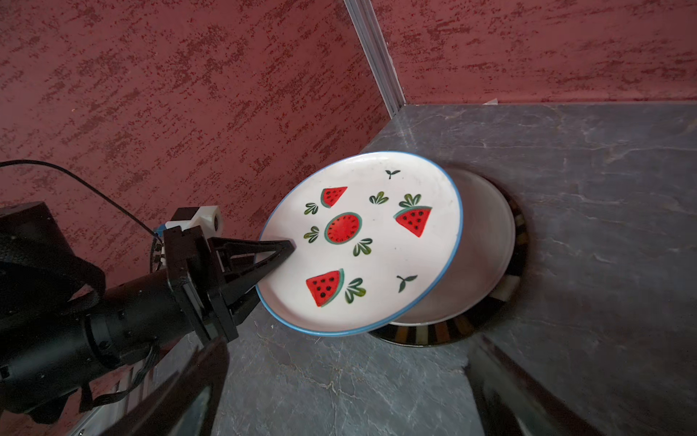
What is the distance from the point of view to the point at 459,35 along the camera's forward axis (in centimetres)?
40.8

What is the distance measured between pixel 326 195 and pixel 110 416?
1.673 ft

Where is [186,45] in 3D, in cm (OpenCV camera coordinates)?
(-24.3, -24.0, 37.5)

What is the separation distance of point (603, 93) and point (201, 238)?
0.52 m

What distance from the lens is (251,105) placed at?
0.45 metres

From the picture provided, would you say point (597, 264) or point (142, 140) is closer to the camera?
point (597, 264)

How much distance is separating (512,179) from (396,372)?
0.26m

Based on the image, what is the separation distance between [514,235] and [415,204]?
0.10m

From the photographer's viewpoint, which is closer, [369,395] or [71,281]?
[71,281]

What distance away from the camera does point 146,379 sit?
0.43 m

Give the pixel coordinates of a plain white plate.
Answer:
(480,264)

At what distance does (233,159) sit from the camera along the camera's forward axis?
459mm

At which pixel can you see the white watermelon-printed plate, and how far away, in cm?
(369,242), 23.1 cm

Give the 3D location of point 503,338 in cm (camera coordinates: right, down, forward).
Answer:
(14.0, 10.2, 21.5)

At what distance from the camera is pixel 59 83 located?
0.32 meters

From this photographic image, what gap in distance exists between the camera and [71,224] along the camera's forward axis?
362 mm

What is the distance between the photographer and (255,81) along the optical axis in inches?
17.39

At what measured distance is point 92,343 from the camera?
165 mm

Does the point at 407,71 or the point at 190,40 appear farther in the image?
the point at 407,71
